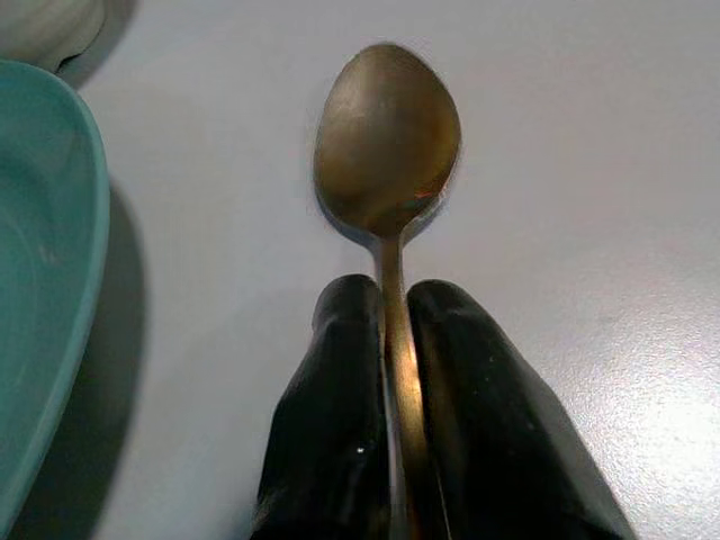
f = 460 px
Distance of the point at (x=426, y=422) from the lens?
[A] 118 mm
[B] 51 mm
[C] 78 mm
C
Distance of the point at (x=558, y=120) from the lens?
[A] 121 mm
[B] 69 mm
A
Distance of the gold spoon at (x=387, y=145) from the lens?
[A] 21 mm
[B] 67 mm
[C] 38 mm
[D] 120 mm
D
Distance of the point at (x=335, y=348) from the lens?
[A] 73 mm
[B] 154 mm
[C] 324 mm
A
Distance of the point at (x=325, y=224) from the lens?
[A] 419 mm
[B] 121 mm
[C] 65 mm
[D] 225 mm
B
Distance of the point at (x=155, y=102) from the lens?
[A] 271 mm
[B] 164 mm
B
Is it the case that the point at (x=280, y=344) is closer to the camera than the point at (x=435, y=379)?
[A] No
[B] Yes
A
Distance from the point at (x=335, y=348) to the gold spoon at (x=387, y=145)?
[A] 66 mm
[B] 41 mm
A
